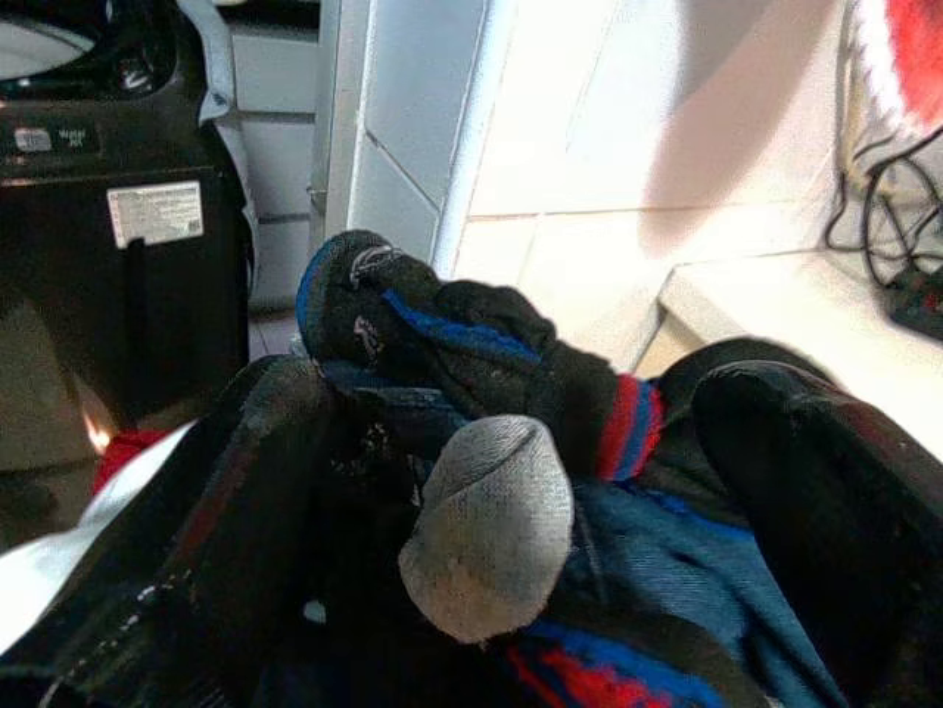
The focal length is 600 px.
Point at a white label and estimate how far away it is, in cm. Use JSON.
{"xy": [155, 214], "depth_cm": 47.2}
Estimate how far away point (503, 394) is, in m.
0.160
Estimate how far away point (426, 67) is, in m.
0.327
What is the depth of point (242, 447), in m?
0.069
